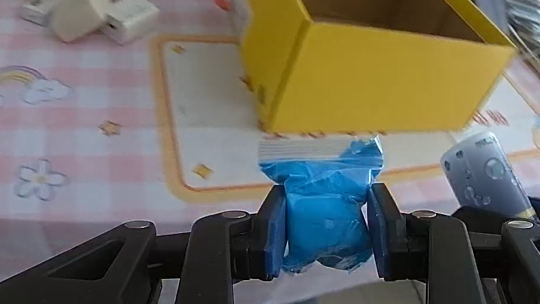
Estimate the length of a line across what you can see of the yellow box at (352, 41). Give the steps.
Real span ≈ 28.7 cm
Endpoints: (237, 20), (502, 70)
Span in the image = √((502 − 237)² + (70 − 20)²) = 270 px
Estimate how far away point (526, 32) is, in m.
0.764
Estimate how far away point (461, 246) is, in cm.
8.3
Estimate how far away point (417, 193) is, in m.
0.396
